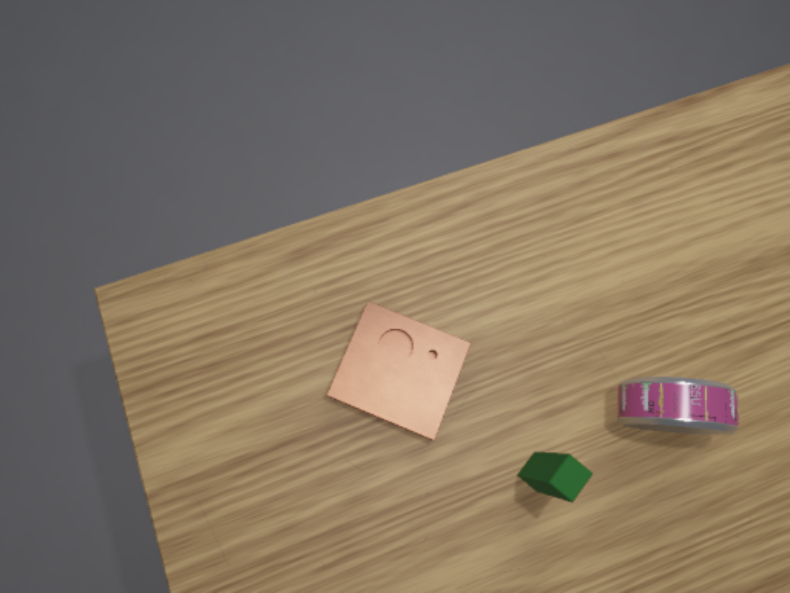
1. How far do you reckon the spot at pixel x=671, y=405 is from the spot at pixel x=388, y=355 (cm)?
21.9cm
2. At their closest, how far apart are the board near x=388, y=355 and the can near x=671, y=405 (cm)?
12.2cm
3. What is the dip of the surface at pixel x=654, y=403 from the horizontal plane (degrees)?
46 deg
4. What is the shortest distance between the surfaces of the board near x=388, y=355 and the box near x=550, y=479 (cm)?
7.5cm
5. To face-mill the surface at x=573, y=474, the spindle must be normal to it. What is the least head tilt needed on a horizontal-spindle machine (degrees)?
90 deg
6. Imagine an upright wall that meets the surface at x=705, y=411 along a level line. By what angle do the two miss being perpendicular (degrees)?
0 deg
